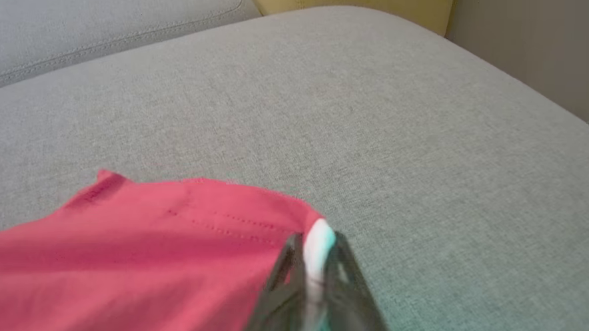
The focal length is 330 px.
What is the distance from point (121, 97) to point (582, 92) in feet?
2.378

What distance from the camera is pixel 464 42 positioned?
23.95 inches

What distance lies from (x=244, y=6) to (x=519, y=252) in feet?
1.716

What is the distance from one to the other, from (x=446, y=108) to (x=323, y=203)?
119 millimetres

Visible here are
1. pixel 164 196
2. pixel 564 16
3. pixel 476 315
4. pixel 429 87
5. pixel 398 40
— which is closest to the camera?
pixel 476 315

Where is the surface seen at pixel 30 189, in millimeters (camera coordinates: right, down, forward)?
(-147, 13, 187)

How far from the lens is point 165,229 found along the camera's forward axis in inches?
5.26

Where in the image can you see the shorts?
(315, 250)

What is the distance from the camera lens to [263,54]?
11.60 inches

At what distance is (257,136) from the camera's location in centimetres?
20.7

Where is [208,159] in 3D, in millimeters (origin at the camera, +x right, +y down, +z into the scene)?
(-49, -3, 195)

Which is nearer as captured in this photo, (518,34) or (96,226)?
(96,226)

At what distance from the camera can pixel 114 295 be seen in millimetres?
115

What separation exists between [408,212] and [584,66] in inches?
23.27

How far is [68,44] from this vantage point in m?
0.467

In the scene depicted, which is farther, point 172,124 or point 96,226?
point 172,124

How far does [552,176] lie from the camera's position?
0.174 m

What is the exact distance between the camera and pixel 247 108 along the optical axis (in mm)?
231
